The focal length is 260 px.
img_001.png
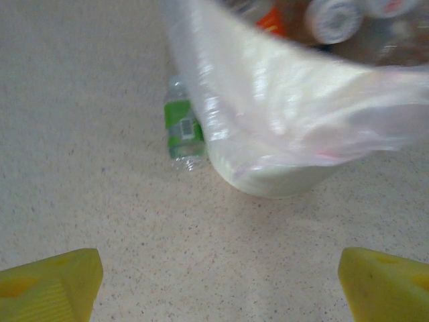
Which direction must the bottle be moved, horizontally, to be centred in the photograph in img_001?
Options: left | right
left
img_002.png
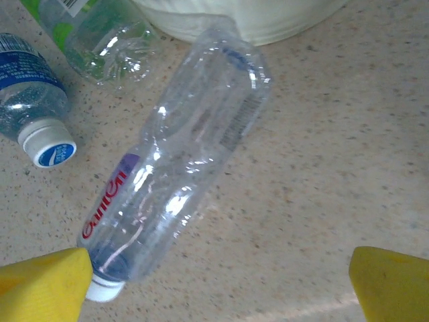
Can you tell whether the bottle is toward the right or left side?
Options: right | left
left
